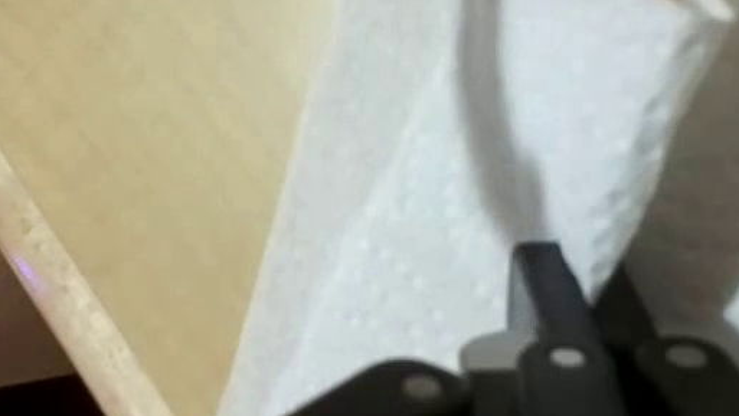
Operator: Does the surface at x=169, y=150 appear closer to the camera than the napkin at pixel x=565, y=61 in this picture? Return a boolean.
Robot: False
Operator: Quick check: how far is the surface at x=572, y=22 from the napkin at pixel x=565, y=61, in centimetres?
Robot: About 0.6 cm, straight-line.
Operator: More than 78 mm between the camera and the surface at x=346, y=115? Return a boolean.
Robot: True
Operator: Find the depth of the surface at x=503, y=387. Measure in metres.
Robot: Around 0.130 m.
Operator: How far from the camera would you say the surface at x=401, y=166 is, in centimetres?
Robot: About 18.7 cm.
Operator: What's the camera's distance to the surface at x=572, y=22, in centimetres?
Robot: 16.6 cm.
